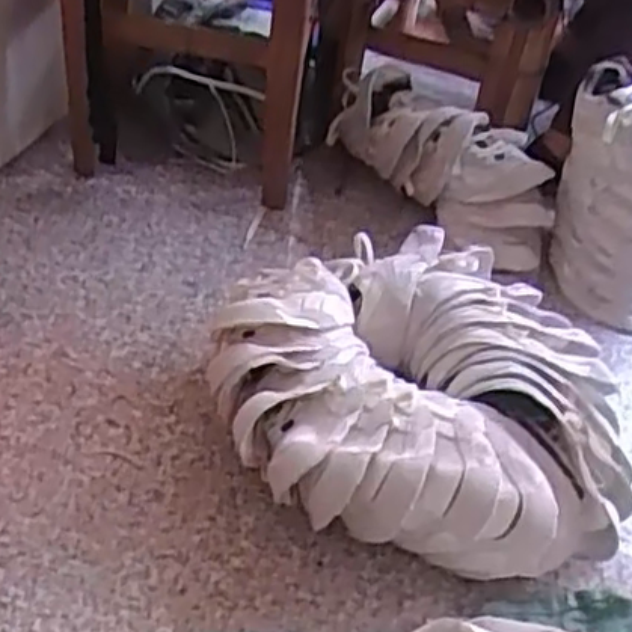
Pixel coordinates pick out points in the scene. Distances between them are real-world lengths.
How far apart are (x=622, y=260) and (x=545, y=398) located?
30.6cm

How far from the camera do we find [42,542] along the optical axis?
850 millimetres

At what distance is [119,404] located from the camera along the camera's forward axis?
0.964 meters

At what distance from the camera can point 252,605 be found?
2.720 ft

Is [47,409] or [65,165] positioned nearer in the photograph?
[47,409]

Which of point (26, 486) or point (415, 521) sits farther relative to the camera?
point (26, 486)

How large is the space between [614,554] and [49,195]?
2.573 ft

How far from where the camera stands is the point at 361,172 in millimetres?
1289

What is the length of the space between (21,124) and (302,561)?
2.163 feet

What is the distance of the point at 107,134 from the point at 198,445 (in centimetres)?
44.1

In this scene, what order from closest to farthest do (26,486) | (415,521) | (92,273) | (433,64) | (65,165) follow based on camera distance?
(415,521) → (26,486) → (92,273) → (65,165) → (433,64)

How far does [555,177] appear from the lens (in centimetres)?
110.1

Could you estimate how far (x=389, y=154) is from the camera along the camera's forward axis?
1.251 m

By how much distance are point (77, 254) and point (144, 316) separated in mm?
125

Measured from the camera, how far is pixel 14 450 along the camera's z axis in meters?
0.915

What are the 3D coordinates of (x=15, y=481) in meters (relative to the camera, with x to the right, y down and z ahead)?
(-0.278, 0.154, 0.887)

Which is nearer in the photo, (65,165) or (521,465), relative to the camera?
(521,465)

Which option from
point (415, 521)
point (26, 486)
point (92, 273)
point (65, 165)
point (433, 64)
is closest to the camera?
point (415, 521)

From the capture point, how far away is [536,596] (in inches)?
33.85

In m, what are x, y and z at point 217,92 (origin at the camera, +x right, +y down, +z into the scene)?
(-0.125, -0.285, 1.216)

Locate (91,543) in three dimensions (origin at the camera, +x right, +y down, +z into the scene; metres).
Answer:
(-0.200, 0.203, 0.852)

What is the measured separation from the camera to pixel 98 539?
856 mm

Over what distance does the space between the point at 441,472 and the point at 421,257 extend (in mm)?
276
